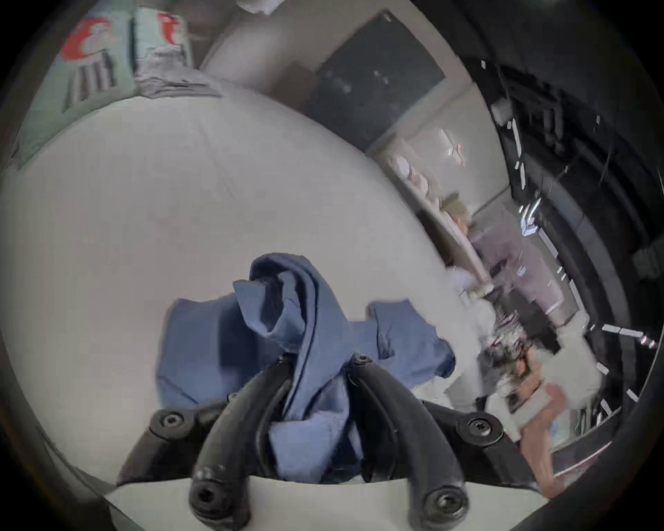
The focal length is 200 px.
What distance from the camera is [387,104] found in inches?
85.92

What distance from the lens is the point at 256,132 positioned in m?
0.454

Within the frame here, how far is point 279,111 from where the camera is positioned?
29.63 inches

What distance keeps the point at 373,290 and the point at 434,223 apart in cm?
185.3

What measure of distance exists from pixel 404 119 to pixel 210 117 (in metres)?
3.153

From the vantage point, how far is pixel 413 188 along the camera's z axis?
2.523 meters

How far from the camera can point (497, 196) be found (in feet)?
13.701

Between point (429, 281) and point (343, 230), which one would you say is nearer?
point (343, 230)

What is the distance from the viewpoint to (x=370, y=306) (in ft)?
1.073

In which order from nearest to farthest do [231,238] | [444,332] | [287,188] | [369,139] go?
1. [231,238]
2. [287,188]
3. [444,332]
4. [369,139]

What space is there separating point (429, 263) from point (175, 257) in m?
0.793

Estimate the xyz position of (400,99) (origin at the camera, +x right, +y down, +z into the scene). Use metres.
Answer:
(1.022, -2.467, 2.123)

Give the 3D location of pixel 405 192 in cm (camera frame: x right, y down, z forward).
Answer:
(92.2, -91.1, 225.2)

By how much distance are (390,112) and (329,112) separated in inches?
37.35

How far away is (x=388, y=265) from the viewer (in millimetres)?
468

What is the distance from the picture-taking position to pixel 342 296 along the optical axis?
304mm

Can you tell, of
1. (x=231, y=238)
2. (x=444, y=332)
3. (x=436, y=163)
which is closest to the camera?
(x=231, y=238)

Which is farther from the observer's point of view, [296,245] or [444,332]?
[444,332]

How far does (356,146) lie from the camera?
2.755m

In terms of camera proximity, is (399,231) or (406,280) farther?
(399,231)

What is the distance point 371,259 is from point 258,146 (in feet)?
1.295

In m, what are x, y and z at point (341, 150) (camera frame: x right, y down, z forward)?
(0.051, -0.620, 0.942)

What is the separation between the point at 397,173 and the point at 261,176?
2619 millimetres
